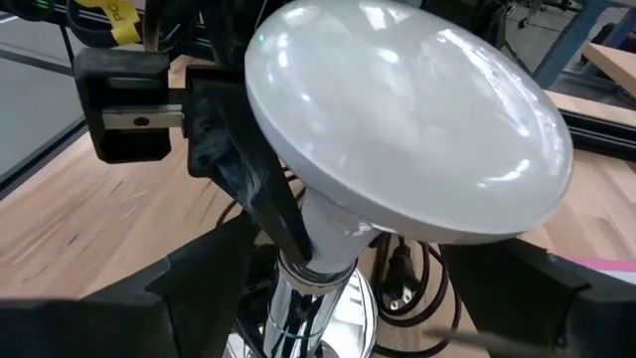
**Question:** What distance separates the spot at pixel 154,278 from the camera?
**Answer:** 65 millimeters

**Question:** Which is nearer to us in this shot, the spot at pixel 615,258 or the spot at pixel 446,297?
**Answer:** The spot at pixel 446,297

**Question:** How far off is the spot at pixel 247,317 from whoever took this picture?
**Answer:** 185 millimeters

**Question:** The spot at pixel 364,306 — depth?
**Answer:** 207 millimeters

